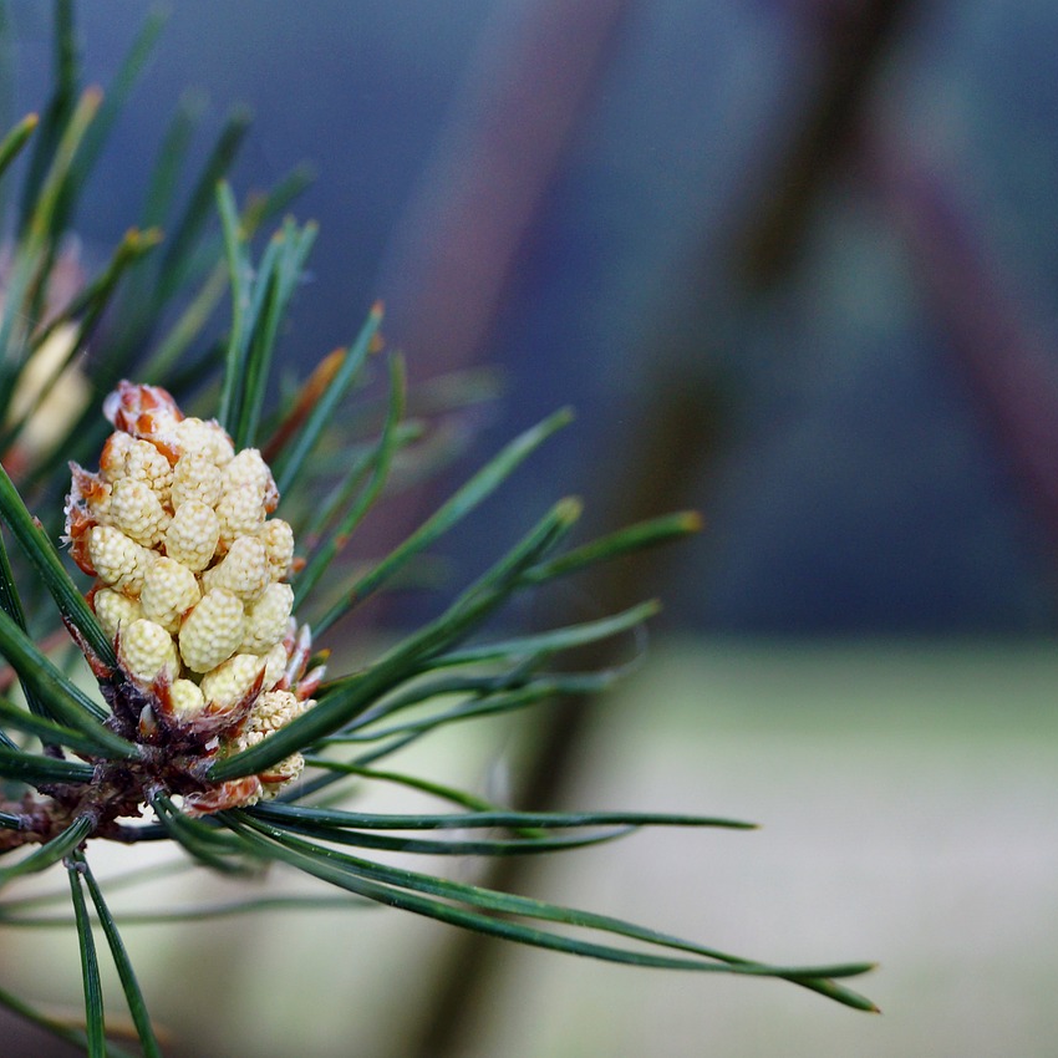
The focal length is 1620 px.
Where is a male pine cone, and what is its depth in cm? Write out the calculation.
Position in the image: (193, 574)
Opposite edges: (122, 382), (273, 794)
Apparent size = √((273 − 122)² + (794 − 382)²) = 439 px
Physical size ≈ 3.3 cm
Depth = focal length × physical size / apparent size = 1620 × 3.3 / 439 = 12.2 cm
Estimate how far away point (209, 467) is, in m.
0.122
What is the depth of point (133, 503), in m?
0.121
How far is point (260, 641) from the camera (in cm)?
12.4
